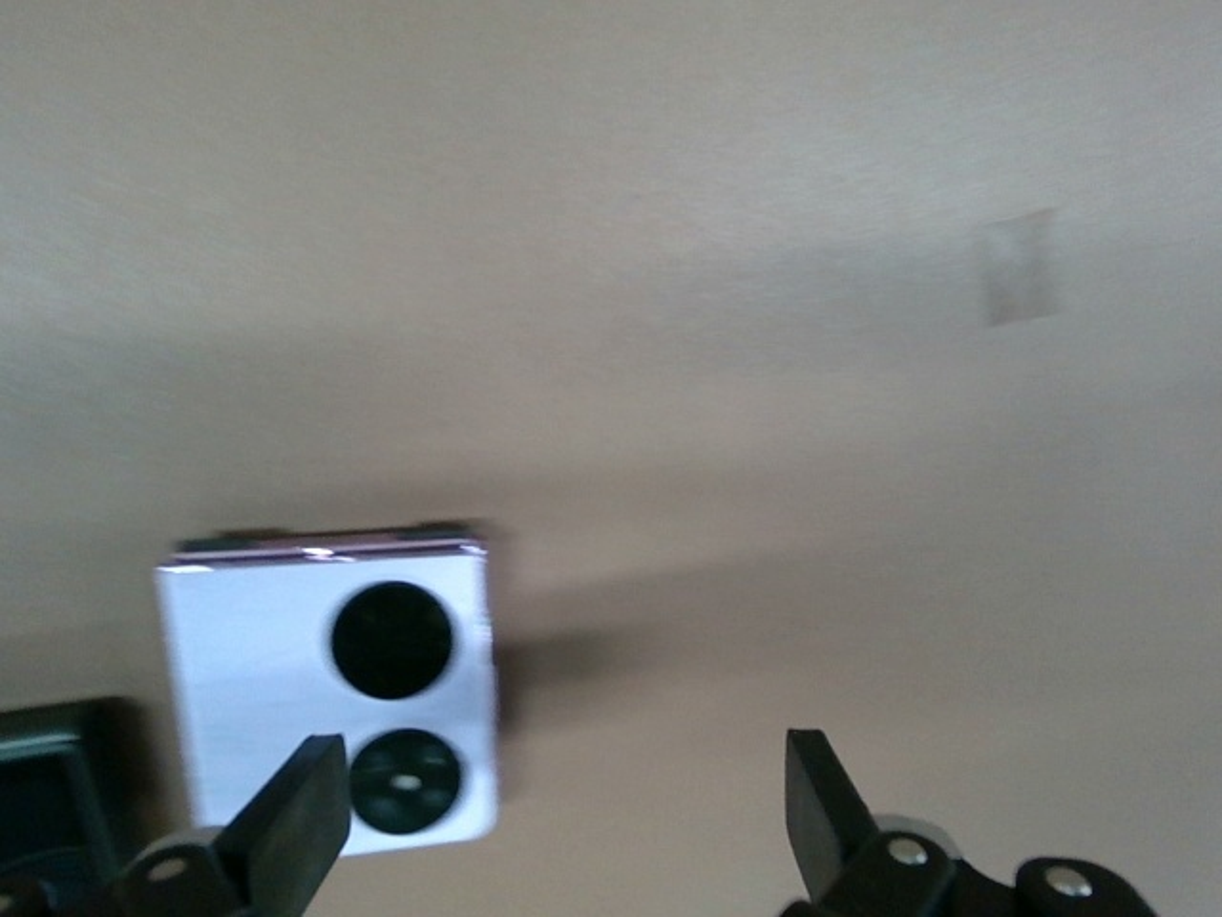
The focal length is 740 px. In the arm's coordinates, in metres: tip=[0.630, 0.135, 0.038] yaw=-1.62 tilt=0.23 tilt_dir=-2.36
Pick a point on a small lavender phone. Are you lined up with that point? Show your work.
Small lavender phone: pixel (323, 686)
Going straight down, the gripper lands at: (552, 650)
Error right in the picture ≈ -0.058 m
Error up in the picture ≈ 0.003 m
Picture right, in the arm's axes = (cos(yaw), sin(yaw)) = (cos(-1.62), sin(-1.62)) = (-0.049, -0.999)
Picture up, in the arm's axes = (-sin(yaw), cos(yaw)) = (0.999, -0.049)
Move = error right * picture right + error up * picture up = -0.058 * (-0.049, -0.999) + 0.003 * (0.999, -0.049) = (0.006, 0.058) m
New position = tip + move = (0.630, 0.135) + (0.006, 0.058) = (0.636, 0.193) m
Length of the move = sqrt(0.006^2 + 0.058^2) = 0.058 m
Lined up (within 0.02 m)? 0.058 >= 0.02, so no
